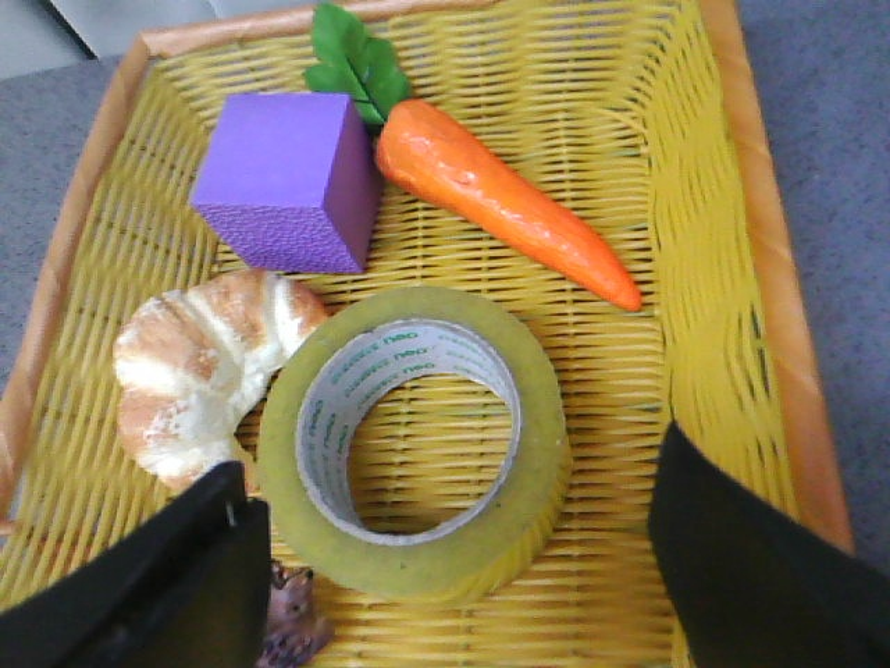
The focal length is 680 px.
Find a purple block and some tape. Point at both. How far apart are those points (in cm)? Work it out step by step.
Purple block: pixel (285, 183), depth ≈ 28.4 cm
Tape: pixel (419, 439), depth ≈ 29.7 cm
Difference in the image plane ≈ 12.1 cm
Depth difference = 29.7 − 28.4 = 1.3 cm
Straight-line distance = √(difference in the image plane² + depth difference²) = √(12.1² + 1.3²) = 12.2 cm
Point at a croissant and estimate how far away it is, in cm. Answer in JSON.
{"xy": [196, 368], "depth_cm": 27.7}
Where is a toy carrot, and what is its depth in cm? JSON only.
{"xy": [494, 188], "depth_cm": 29.8}
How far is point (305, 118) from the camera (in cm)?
29.7
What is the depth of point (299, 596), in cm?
24.4
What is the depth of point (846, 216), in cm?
31.2
